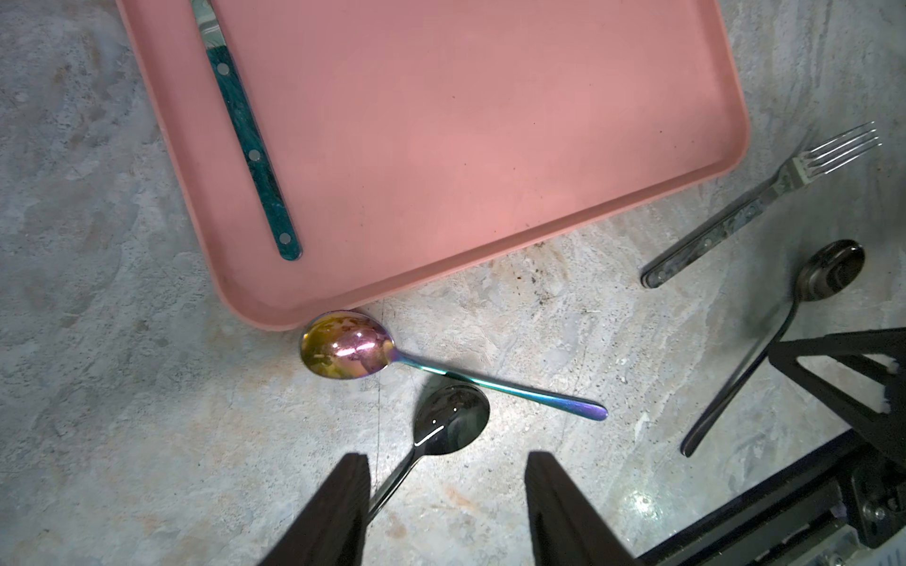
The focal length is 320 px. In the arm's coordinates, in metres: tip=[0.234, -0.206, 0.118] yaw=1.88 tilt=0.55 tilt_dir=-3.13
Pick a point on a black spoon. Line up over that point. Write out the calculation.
Black spoon: at (452, 420)
Spot straight below the gripper: (417, 378)
Gap right in the picture ≈ 0.019 m
Gap up in the picture ≈ -0.020 m
Picture right, in the arm's axes = (cos(yaw), sin(yaw)) = (cos(1.88), sin(1.88)) = (-0.304, 0.953)
Picture up, in the arm's axes = (-sin(yaw), cos(yaw)) = (-0.953, -0.304)
Move = gap right · picture right + gap up · picture up = 0.019 · (-0.304, 0.953) + (-0.020) · (-0.953, -0.304) = (0.013, 0.024) m
Target = tip + move = (0.234, -0.206) + (0.013, 0.024) = (0.247, -0.182) m
Distance to move = √(0.013² + 0.024²) = 0.027 m
Lined up already (within 0.02 m)? 0.027 ≥ 0.02, so no
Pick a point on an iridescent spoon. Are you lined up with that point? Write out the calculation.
Iridescent spoon: at (347, 351)
Spot straight below the gripper: (417, 378)
Gap right in the picture ≈ -0.042 m
Gap up in the picture ≈ 0.021 m
Picture right, in the arm's axes = (cos(yaw), sin(yaw)) = (cos(1.88), sin(1.88)) = (-0.304, 0.953)
Picture up, in the arm's axes = (-sin(yaw), cos(yaw)) = (-0.953, -0.304)
Move = gap right · picture right + gap up · picture up = -0.042 · (-0.304, 0.953) + 0.021 · (-0.953, -0.304) = (-0.007, -0.046) m
Target = tip + move = (0.234, -0.206) + (-0.007, -0.046) = (0.227, -0.252) m
Distance to move = √((-0.007)² + (-0.046)²) = 0.047 m
Lined up (within 0.02 m)? 0.047 ≥ 0.02, so no
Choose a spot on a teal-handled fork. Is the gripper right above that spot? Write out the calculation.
Teal-handled fork: at (250, 142)
Spot straight below the gripper: (417, 378)
Gap right in the picture ≈ -0.098 m
Gap up in the picture ≈ 0.133 m
Picture right, in the arm's axes = (cos(yaw), sin(yaw)) = (cos(1.88), sin(1.88)) = (-0.304, 0.953)
Picture up, in the arm's axes = (-sin(yaw), cos(yaw)) = (-0.953, -0.304)
Move = gap right · picture right + gap up · picture up = -0.098 · (-0.304, 0.953) + 0.133 · (-0.953, -0.304) = (-0.097, -0.134) m
Target = tip + move = (0.234, -0.206) + (-0.097, -0.134) = (0.137, -0.340) m
Distance to move = √((-0.097)² + (-0.134)²) = 0.165 m
Lined up (within 0.02 m)? 0.165 ≥ 0.02, so no
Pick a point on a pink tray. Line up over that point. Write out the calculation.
Pink tray: at (465, 121)
Spot straight below the gripper: (417, 378)
Gap right in the picture ≈ 0.030 m
Gap up in the picture ≈ 0.159 m
Picture right, in the arm's axes = (cos(yaw), sin(yaw)) = (cos(1.88), sin(1.88)) = (-0.304, 0.953)
Picture up, in the arm's axes = (-sin(yaw), cos(yaw)) = (-0.953, -0.304)
Move = gap right · picture right + gap up · picture up = 0.030 · (-0.304, 0.953) + 0.159 · (-0.953, -0.304) = (-0.161, -0.020) m
Target = tip + move = (0.234, -0.206) + (-0.161, -0.020) = (0.073, -0.226) m
Distance to move = √((-0.161)² + (-0.020)²) = 0.162 m
Lined up already (within 0.02 m)? 0.162 ≥ 0.02, so no
